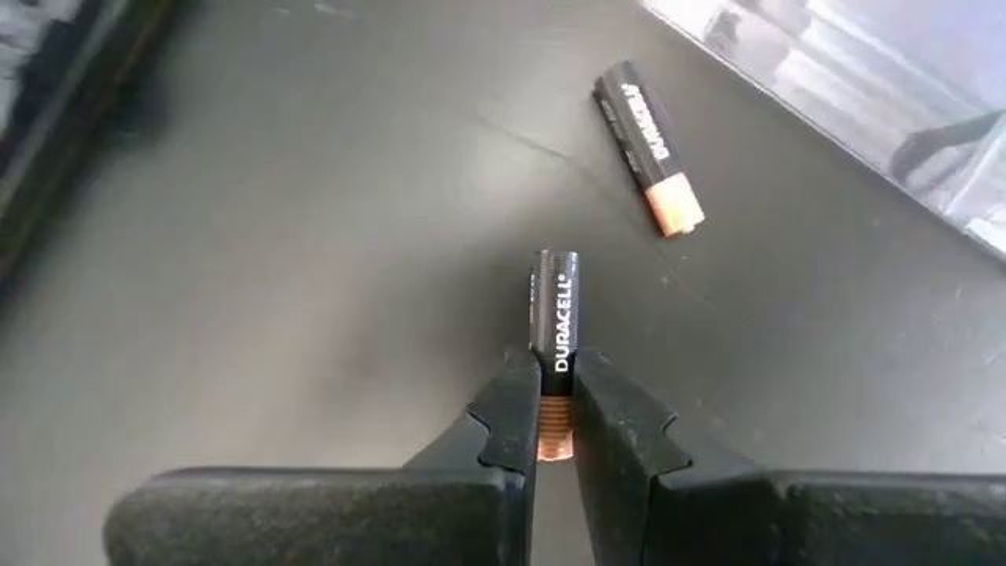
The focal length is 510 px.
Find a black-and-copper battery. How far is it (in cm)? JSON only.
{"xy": [634, 110], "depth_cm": 12.7}
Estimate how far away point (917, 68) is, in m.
0.12
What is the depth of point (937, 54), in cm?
12.5
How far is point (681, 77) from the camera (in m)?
0.13
